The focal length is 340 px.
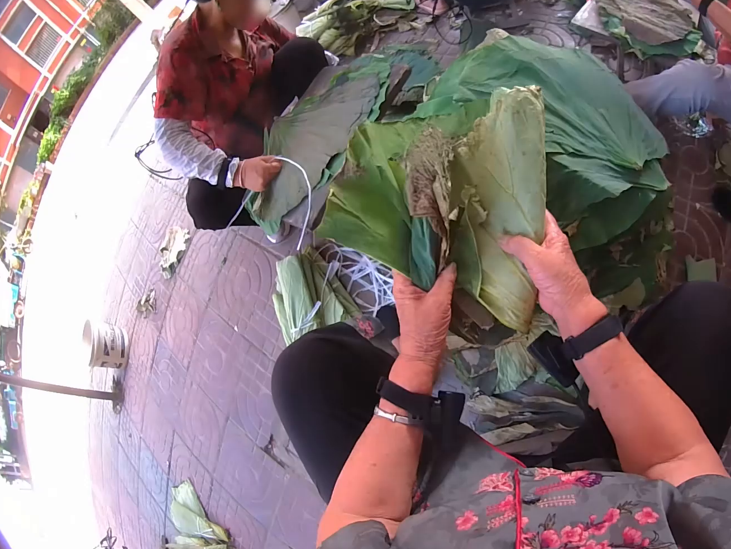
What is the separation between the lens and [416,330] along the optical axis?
1.189 feet

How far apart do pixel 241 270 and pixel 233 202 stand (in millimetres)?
448

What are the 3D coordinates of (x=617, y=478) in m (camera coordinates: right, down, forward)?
(0.186, 0.170, 0.181)

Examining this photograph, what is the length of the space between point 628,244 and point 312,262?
83.5 centimetres

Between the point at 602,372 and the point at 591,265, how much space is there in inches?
15.98

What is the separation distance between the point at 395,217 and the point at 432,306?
0.352ft

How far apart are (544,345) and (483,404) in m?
0.480

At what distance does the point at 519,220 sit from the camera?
36.1 centimetres

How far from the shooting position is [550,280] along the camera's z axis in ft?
1.040

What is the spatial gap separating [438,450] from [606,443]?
205 mm

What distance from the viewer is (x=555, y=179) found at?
1.446 ft

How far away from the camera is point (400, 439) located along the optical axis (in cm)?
33.9

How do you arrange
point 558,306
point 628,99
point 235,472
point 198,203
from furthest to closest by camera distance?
1. point 235,472
2. point 198,203
3. point 628,99
4. point 558,306

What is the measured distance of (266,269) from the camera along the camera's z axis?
3.871ft

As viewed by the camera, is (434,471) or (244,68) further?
(244,68)

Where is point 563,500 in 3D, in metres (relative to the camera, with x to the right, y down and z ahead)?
(0.137, 0.178, 0.188)

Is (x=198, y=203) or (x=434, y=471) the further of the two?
(x=198, y=203)

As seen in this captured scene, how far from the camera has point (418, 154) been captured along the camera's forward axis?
344 mm

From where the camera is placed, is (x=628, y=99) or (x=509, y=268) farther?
(x=628, y=99)

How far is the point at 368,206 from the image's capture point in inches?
14.54

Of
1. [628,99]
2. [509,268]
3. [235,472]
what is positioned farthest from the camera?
[235,472]

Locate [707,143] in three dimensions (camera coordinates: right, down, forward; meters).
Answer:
(1.030, -0.421, 0.602)

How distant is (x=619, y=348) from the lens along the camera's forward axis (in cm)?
26.6
